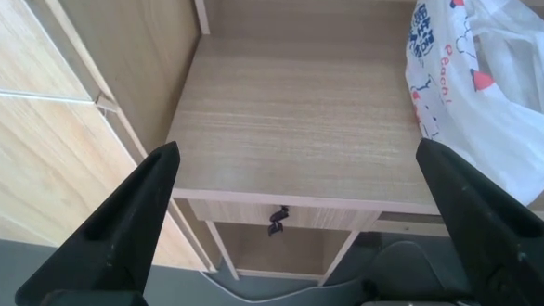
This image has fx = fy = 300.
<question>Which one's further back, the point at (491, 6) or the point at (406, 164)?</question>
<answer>point at (491, 6)</answer>
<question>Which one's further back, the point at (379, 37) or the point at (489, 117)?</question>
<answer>point at (379, 37)</answer>
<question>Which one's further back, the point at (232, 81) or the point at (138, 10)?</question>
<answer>point at (232, 81)</answer>
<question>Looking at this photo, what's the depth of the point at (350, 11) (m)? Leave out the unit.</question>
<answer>0.605</answer>
